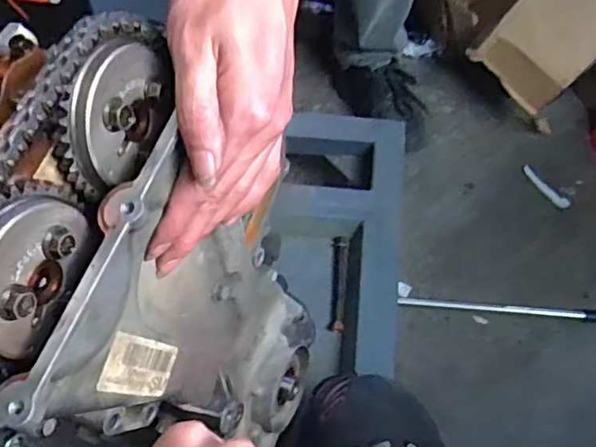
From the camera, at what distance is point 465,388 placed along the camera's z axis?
2.967 ft

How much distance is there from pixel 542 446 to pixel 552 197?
45.9cm

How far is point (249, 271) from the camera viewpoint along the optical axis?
0.438 m

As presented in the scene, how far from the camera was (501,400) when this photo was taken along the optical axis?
35.36 inches

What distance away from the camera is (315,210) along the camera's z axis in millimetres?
891

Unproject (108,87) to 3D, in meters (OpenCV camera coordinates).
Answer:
(-0.090, -0.063, 0.280)

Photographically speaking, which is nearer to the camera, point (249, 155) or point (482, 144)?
point (249, 155)

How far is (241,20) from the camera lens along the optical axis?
0.956 feet

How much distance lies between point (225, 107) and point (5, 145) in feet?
0.337

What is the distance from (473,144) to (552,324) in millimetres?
364

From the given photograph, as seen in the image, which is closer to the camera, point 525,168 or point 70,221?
point 70,221

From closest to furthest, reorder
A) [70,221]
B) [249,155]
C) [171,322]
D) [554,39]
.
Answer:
[70,221] → [249,155] → [171,322] → [554,39]

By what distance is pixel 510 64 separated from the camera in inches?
41.90

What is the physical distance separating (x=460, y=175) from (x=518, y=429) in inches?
18.84

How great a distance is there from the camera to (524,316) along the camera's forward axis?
38.46 inches

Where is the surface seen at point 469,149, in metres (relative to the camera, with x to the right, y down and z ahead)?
(0.322, -0.135, 1.123)

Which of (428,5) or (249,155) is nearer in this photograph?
(249,155)

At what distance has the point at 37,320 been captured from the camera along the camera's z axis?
0.264 metres

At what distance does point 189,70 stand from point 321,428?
402 mm

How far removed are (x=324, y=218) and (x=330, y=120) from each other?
0.225 metres

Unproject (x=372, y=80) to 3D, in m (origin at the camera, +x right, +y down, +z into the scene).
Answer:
(0.134, -0.257, 1.094)

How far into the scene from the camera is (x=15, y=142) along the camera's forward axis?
24.4 centimetres

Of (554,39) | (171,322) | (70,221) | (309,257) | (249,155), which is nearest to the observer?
(70,221)
